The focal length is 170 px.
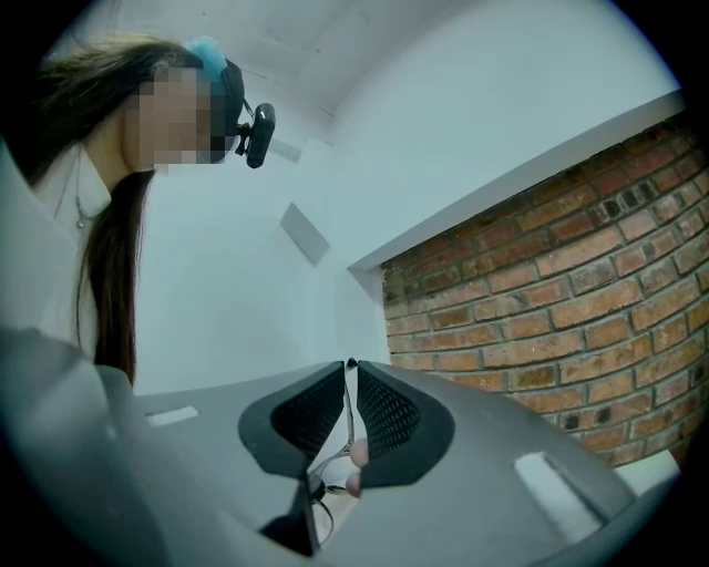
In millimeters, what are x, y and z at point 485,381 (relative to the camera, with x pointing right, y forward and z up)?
(316, 304, -246)

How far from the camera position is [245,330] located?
1.537ft

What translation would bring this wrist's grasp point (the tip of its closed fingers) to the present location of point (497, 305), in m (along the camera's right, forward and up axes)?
(0.351, 0.221, -0.007)

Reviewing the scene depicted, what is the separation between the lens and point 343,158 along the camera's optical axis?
2.428 ft

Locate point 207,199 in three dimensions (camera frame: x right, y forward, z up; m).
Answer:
(-0.604, 0.510, 0.329)

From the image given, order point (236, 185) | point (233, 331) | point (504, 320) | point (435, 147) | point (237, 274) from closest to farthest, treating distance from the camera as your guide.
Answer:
point (504, 320)
point (435, 147)
point (233, 331)
point (237, 274)
point (236, 185)

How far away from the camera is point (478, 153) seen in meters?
0.262

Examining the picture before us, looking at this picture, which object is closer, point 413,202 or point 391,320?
point 413,202

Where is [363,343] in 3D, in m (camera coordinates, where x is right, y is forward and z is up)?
(0.029, 0.530, -0.212)

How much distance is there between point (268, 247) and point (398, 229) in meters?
0.488

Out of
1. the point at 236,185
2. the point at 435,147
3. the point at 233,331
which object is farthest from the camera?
the point at 236,185

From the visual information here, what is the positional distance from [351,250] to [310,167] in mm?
508

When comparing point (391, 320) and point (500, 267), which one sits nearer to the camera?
point (500, 267)

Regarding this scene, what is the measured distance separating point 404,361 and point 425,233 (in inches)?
15.88

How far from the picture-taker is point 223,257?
497 millimetres

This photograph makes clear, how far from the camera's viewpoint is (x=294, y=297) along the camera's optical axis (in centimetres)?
59.4

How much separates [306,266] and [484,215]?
2.105 feet

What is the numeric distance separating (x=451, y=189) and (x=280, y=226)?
2.082ft

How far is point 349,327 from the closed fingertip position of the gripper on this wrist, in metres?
0.430

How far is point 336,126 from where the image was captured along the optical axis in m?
0.956

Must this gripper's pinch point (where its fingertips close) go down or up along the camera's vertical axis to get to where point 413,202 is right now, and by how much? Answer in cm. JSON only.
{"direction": "up", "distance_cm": 25.3}

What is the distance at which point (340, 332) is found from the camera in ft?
1.653

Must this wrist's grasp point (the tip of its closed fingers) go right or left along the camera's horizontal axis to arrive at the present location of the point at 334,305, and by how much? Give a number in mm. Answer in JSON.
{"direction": "left", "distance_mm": 61}

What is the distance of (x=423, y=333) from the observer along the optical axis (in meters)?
0.473

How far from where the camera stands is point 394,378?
0.262ft

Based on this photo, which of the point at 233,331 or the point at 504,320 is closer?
the point at 504,320

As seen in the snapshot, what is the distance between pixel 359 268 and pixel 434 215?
32.8cm
